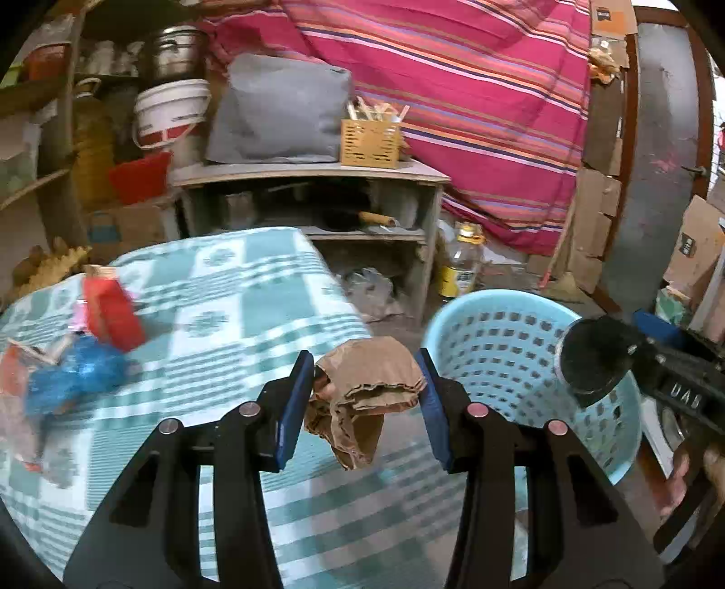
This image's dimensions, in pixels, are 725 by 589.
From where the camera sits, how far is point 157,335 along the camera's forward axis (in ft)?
0.79

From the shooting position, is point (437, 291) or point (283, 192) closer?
point (283, 192)

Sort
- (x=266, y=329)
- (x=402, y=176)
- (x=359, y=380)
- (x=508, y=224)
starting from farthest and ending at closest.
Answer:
1. (x=508, y=224)
2. (x=402, y=176)
3. (x=266, y=329)
4. (x=359, y=380)

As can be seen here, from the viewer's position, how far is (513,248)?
4.500 feet

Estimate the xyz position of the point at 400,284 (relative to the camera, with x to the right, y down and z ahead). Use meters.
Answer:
(0.146, -0.015, 1.073)

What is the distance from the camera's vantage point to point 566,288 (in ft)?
3.97

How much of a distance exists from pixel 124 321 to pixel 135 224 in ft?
1.79

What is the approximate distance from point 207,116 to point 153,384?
0.98 metres

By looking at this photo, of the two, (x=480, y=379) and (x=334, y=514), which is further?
(x=480, y=379)

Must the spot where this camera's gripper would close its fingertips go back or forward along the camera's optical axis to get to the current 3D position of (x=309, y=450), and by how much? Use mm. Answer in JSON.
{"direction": "forward", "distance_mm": 31}

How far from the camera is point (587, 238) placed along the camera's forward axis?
119.6 cm

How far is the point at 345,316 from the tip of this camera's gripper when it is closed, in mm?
150

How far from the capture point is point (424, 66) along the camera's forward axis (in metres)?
0.79

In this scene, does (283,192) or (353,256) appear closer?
(283,192)

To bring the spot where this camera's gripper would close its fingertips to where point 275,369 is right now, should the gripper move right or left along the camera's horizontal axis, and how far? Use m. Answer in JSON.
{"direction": "left", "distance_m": 0.073}

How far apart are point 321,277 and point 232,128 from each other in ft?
2.43

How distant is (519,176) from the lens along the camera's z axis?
1.07 m

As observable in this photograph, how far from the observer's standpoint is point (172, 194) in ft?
2.02

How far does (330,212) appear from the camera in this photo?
2.608 ft

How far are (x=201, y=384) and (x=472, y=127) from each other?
1.19 m

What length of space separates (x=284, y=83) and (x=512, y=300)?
77.2 centimetres

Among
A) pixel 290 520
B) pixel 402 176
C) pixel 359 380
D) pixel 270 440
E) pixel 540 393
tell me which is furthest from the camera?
pixel 402 176

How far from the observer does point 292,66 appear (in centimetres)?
59.4

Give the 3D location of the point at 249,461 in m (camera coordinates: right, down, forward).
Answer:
(-0.027, 0.042, 0.054)

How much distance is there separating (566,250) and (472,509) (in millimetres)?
1678

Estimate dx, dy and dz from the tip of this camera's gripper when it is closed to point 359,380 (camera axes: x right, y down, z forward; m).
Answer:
(-0.001, -0.005, -0.043)

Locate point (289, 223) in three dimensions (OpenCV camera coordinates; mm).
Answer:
(-232, -205, 853)
